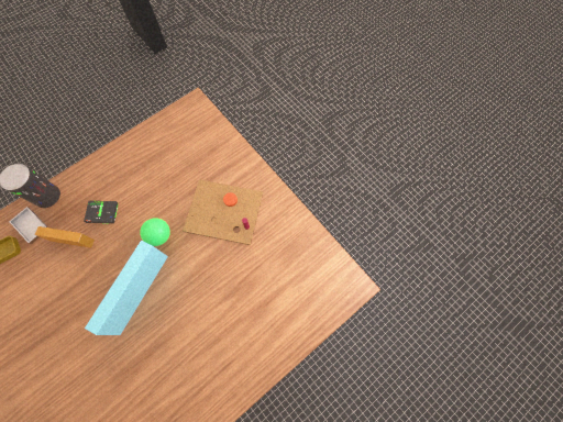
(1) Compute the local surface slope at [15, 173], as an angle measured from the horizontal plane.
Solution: About 0°.
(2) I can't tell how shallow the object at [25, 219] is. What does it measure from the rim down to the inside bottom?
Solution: About 8 millimetres.
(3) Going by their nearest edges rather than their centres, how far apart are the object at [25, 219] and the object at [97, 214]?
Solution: About 91 millimetres.
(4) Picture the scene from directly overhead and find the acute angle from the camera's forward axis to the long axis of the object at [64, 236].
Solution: About 80°.
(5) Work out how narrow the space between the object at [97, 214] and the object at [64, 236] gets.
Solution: About 38 millimetres.
